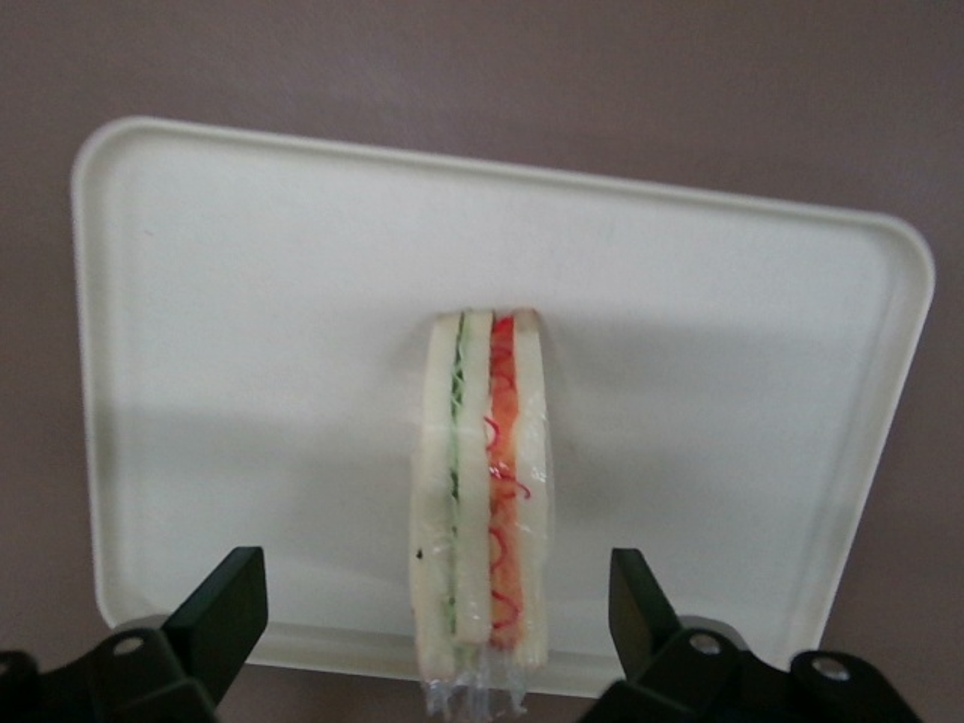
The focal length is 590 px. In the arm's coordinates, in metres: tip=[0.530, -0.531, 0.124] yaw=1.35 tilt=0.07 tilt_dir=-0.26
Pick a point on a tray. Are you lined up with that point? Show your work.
Tray: pixel (265, 277)
Spot straight below the gripper: (452, 478)
Error right in the picture ≈ -0.088 m
Error up in the picture ≈ 0.068 m
Picture right, in the arm's axes = (cos(yaw), sin(yaw)) = (cos(1.35), sin(1.35)) = (0.219, 0.976)
Picture up, in the arm's axes = (-sin(yaw), cos(yaw)) = (-0.976, 0.219)
Move = error right × picture right + error up × picture up = -0.088 × (0.219, 0.976) + 0.068 × (-0.976, 0.219) = (-0.086, -0.071) m
New position = tip + move = (0.530, -0.531) + (-0.086, -0.071) = (0.444, -0.602) m
Length of the move = √((-0.086)² + (-0.071)²) = 0.112 m
Lined up (within 0.02 m)? 0.112 ≥ 0.02, so no
